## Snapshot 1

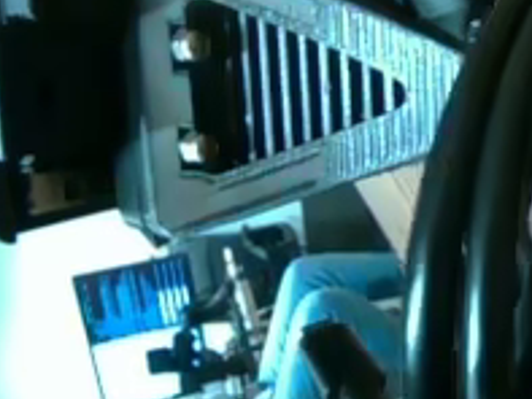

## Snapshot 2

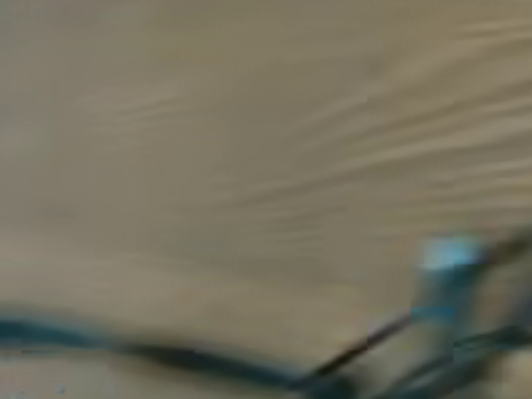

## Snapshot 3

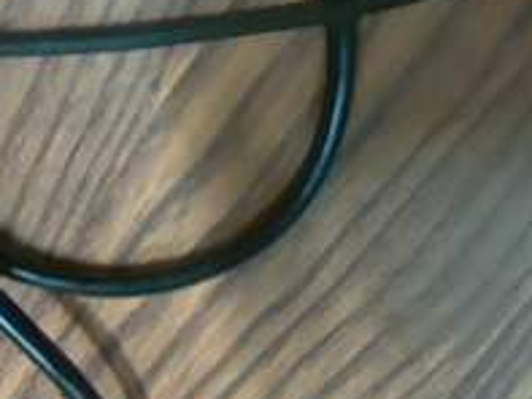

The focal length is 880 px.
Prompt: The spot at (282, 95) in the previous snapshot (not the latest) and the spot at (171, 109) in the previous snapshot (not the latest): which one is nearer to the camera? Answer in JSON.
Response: {"estimate": "spot at (282, 95) in the previous snapshot (not the latest)"}

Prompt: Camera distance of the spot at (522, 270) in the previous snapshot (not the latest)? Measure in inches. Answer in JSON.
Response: {"estimate_in": 13.2}

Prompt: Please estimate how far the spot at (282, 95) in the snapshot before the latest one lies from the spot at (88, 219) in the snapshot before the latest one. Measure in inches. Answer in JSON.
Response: {"estimate_in": 10.6}

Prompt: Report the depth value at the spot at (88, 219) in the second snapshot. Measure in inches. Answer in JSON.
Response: {"estimate_in": 28.1}

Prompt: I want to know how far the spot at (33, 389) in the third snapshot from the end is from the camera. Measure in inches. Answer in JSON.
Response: {"estimate_in": 134.8}

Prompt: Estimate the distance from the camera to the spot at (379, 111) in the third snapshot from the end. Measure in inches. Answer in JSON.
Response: {"estimate_in": 6.3}

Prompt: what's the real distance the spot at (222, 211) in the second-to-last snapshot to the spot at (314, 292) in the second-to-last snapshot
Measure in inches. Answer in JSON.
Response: {"estimate_in": 4.3}

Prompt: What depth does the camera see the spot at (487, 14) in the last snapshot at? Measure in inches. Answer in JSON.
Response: {"estimate_in": 5.1}

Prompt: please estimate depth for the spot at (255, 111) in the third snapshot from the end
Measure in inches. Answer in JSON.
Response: {"estimate_in": 7.1}

